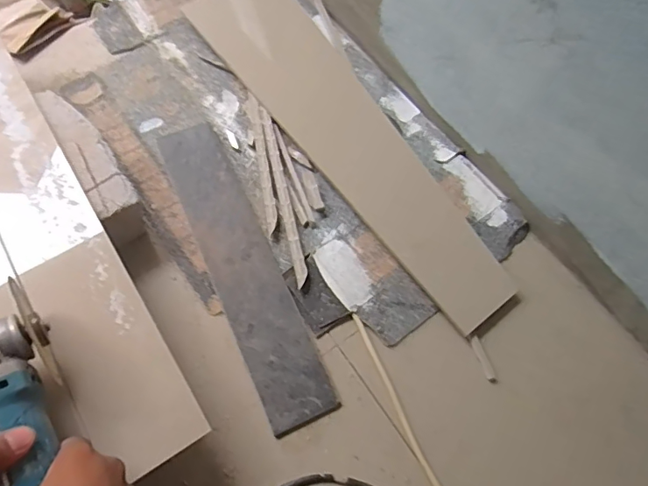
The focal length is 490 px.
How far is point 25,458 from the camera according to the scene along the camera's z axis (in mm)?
346

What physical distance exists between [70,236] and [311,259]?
258mm

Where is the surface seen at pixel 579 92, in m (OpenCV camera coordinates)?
(0.242, -0.143, 0.464)

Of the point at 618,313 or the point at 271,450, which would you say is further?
the point at 618,313

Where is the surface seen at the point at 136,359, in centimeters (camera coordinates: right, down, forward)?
(-17.4, 10.8, 45.5)

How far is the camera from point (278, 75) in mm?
979

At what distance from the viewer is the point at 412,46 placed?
2.053ft

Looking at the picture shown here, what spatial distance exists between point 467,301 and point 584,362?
141 mm

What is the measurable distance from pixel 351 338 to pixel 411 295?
0.087m

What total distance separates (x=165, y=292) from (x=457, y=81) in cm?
42.6

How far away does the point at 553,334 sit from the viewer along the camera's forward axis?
21.95 inches

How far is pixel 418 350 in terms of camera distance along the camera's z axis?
0.549 m

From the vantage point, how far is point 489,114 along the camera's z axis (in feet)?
1.889

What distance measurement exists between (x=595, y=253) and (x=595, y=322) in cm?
8.3

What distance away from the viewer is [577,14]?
42.8cm

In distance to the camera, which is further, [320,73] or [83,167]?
[320,73]

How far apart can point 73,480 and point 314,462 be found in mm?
242

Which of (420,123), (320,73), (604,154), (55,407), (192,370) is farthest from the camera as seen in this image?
(320,73)

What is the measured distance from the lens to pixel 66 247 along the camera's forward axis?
0.494 metres

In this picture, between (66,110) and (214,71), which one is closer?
(66,110)

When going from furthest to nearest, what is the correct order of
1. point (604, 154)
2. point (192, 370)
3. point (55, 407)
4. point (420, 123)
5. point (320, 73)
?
1. point (320, 73)
2. point (420, 123)
3. point (192, 370)
4. point (604, 154)
5. point (55, 407)

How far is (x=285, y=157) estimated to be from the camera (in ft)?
2.068

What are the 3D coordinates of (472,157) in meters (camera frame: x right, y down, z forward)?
(0.194, -0.112, 0.643)
